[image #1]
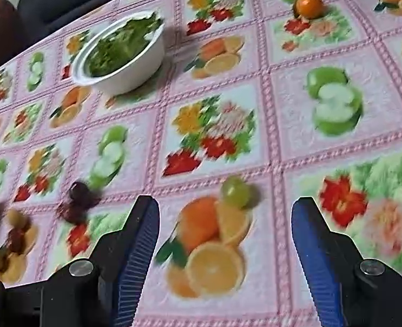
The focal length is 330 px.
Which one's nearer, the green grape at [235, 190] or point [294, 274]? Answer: point [294, 274]
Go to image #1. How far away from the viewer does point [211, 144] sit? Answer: 317 millimetres
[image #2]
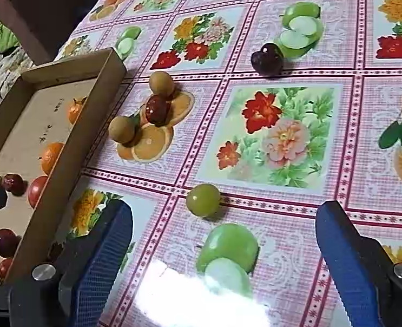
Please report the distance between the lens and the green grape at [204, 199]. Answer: 225 millimetres
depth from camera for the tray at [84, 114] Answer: 322 millimetres
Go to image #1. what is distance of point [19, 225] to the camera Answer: 357 millimetres
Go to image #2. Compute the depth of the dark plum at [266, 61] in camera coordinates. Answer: 267 millimetres
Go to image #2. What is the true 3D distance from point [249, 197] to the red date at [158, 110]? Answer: 129 millimetres
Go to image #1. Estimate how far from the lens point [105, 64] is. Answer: 412 millimetres
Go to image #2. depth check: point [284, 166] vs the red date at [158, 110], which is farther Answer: the red date at [158, 110]
